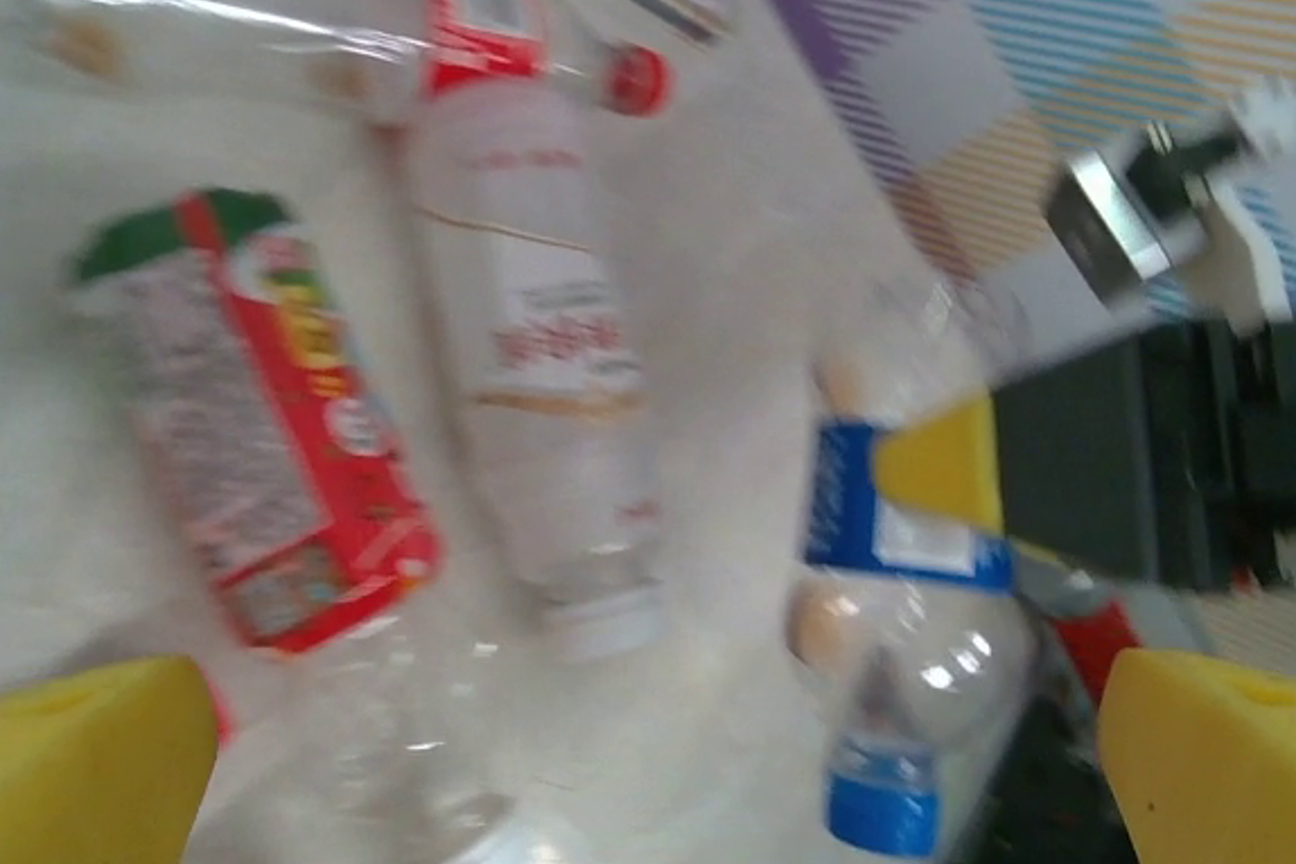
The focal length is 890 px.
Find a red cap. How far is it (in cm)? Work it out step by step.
Position in the image: (642, 80)
Edge pixels: (640, 46), (640, 113)
Apparent span = 113 - 46 = 67 px
Actual span ≈ 2.9 cm
Depth = focal length × actual span / apparent span = 890 × 2.9 / 67 = 38.5 cm
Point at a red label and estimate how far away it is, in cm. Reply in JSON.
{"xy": [486, 14], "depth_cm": 31.7}
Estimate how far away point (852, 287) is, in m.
0.509
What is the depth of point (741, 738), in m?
0.357
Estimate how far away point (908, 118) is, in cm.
62.0
